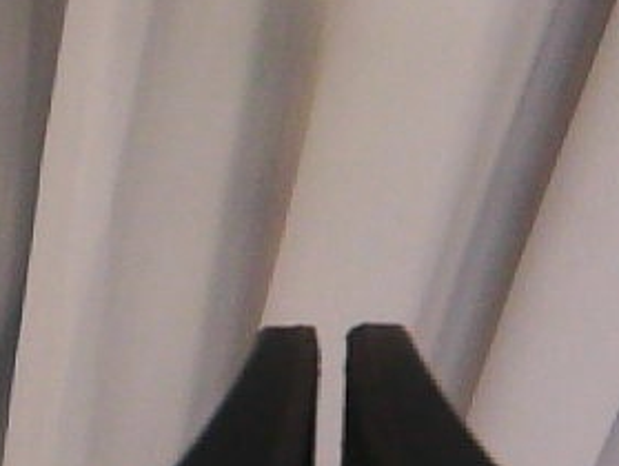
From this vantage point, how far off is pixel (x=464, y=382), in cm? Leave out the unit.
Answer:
58.9
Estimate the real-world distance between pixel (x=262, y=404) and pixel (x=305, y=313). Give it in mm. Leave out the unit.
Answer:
439
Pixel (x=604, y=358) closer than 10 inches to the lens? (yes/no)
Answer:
No
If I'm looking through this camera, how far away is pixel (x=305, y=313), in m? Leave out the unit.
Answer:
0.533
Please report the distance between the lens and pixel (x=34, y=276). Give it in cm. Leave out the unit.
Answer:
51.2
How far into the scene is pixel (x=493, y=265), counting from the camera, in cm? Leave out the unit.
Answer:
54.7
